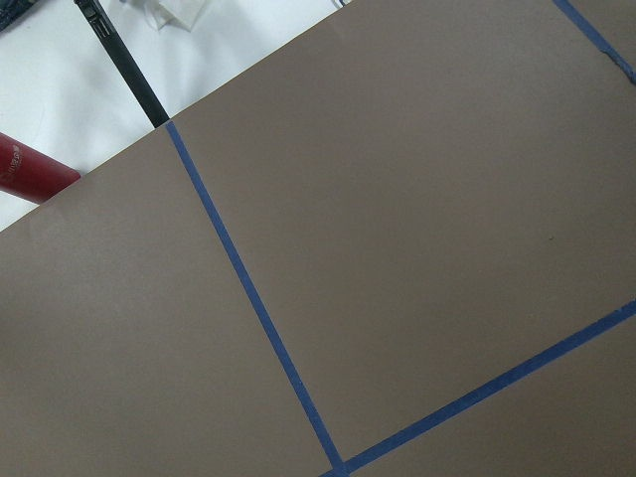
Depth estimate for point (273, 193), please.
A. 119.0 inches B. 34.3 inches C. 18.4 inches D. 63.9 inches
C.
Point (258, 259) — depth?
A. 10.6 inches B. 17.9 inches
B.
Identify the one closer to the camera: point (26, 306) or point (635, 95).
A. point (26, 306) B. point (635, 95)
B.
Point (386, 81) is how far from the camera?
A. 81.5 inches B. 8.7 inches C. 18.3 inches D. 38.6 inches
C.
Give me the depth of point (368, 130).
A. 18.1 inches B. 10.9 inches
A.
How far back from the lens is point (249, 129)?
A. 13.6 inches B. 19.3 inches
B.
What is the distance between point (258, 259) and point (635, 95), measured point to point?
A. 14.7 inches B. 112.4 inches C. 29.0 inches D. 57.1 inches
A.
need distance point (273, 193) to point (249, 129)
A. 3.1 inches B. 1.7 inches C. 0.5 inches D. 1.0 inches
A.
